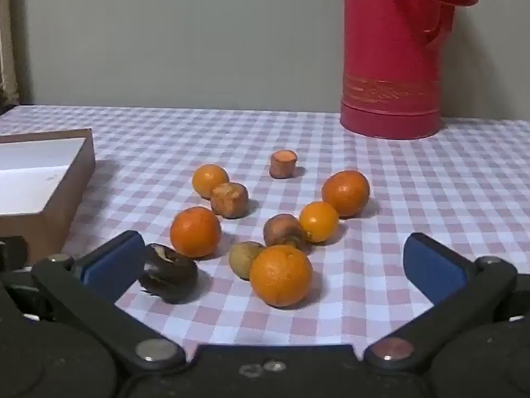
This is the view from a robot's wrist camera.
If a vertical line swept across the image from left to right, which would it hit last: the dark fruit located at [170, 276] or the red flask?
The red flask.
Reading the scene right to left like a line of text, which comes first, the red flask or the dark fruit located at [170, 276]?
The red flask.
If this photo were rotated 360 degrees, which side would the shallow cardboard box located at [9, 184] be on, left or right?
Left.
